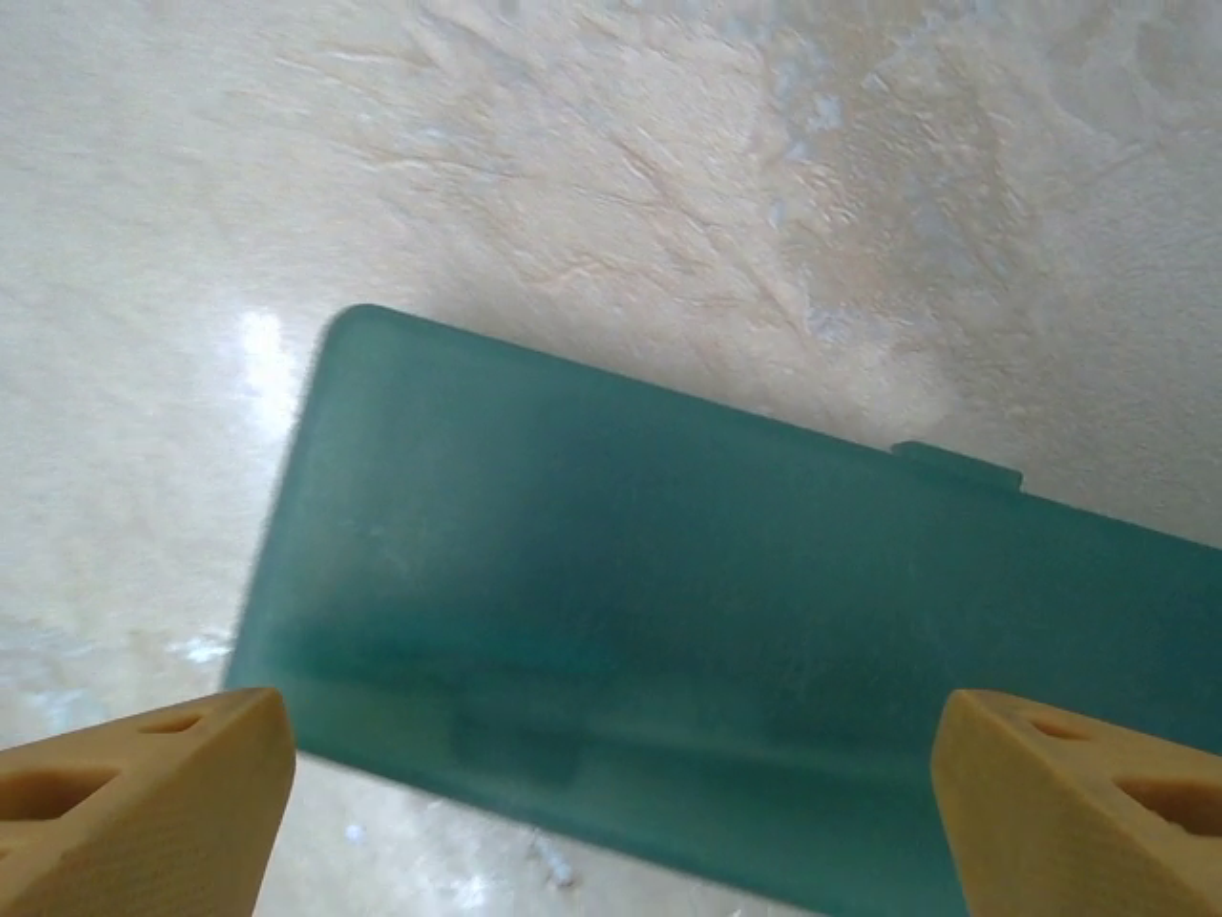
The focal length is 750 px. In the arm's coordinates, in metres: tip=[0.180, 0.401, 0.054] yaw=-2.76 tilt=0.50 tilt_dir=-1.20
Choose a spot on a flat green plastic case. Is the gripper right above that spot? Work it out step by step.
Flat green plastic case: pixel (667, 631)
Going straight down, the gripper lands at: (612, 684)
Error right in the image ≈ 0.009 m
Error up in the image ≈ 0.008 m
Image right, in the arm's axes = (cos(yaw), sin(yaw)) = (cos(-2.76), sin(-2.76)) = (-0.928, -0.372)
Image up, in the arm's axes = (-sin(yaw), cos(yaw)) = (0.372, -0.928)
Move = error right × image right + error up × image up = 0.009 × (-0.928, -0.372) + 0.008 × (0.372, -0.928) = (-0.005, -0.011) m
New position = tip + move = (0.180, 0.401) + (-0.005, -0.011) = (0.175, 0.390) m
Length of the move = √((-0.005)² + (-0.011)²) = 0.012 m
Lined up (within 0.02 m)? 0.012 < 0.02, so yes
